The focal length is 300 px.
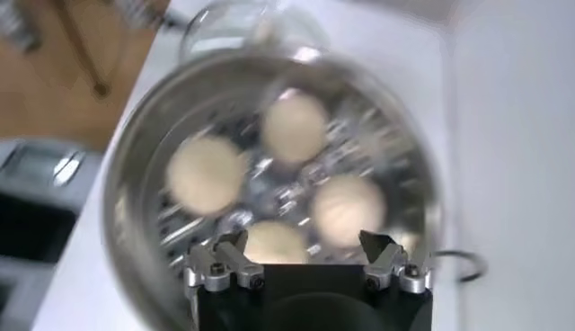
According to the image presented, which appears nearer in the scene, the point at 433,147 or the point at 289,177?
the point at 289,177

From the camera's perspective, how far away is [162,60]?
20.50 inches

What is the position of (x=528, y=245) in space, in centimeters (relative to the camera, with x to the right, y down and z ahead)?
(31.9, 10.2, 39.6)

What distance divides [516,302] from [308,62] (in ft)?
1.352

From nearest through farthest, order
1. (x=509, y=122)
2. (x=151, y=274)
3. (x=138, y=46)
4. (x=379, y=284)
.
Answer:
(x=379, y=284)
(x=151, y=274)
(x=509, y=122)
(x=138, y=46)

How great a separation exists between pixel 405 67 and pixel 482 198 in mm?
298

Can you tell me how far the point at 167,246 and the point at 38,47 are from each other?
1.559 metres

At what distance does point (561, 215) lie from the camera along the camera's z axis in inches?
14.68

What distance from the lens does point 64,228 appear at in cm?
83.8

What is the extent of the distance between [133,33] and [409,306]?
1.668 metres

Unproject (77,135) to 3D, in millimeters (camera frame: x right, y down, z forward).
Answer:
(-875, -138, 1213)

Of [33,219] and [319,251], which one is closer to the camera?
[319,251]

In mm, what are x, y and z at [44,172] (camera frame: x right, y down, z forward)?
(-785, 10, 940)

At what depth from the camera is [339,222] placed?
0.971 feet

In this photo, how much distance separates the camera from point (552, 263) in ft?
1.193

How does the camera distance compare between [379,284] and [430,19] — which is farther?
[430,19]

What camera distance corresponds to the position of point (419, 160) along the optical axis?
0.962 feet

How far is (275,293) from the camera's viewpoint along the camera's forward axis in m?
0.140

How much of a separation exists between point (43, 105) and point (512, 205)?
63.24 inches

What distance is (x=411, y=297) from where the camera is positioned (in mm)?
141

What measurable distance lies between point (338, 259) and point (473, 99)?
1.547 ft

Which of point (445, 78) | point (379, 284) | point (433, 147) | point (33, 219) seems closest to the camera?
point (379, 284)

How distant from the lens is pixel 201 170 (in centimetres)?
29.4
